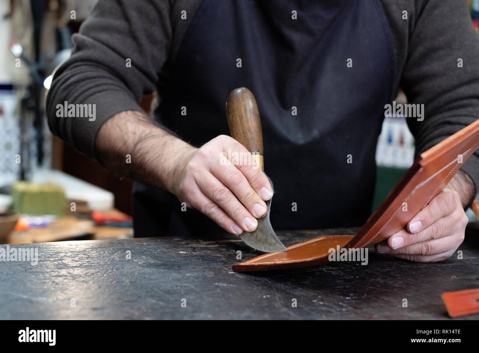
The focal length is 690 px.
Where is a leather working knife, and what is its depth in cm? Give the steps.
Pixel: (255, 145)
Opposite edges: (239, 89), (268, 252)
Size in the image = sqrt((268 - 239)^2 + (252 - 89)^2) = 166 px
Real size ≈ 19.5 cm
Distance from the camera = focal length * real size / size in the image = 690 * 19.5 / 166 = 81.1 cm
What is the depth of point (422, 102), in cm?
105.6
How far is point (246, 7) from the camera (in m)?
1.00
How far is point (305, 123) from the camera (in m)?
1.02
